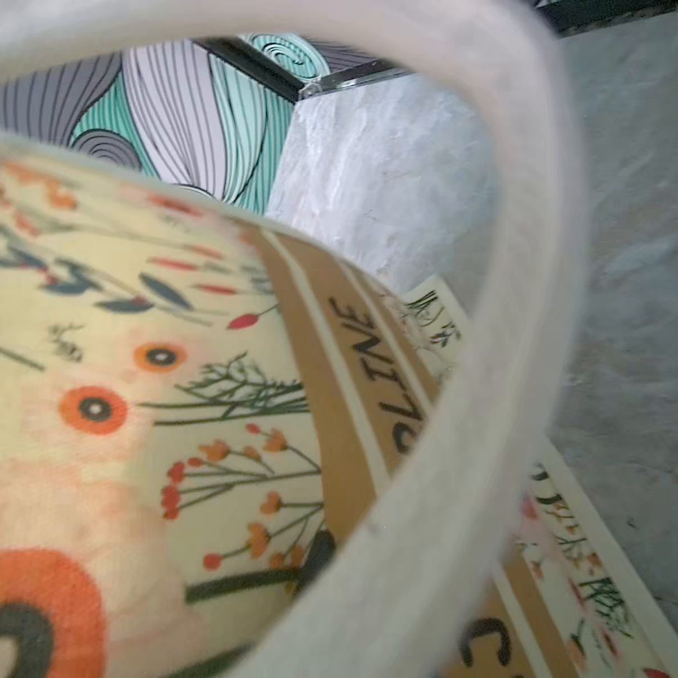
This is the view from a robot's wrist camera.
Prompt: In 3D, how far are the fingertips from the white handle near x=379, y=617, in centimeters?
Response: 2.9 centimeters

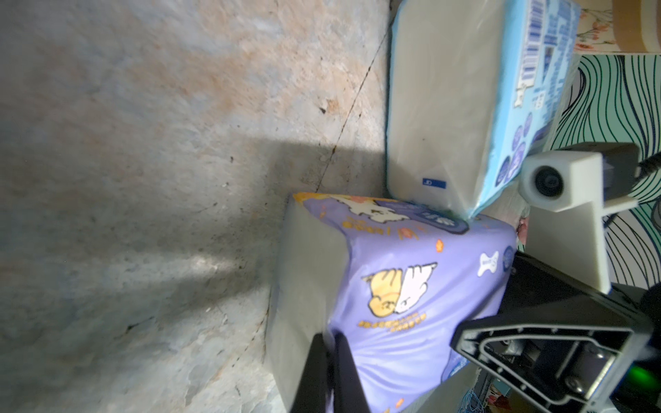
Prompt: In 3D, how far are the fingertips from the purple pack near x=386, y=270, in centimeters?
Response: 3.9 centimeters

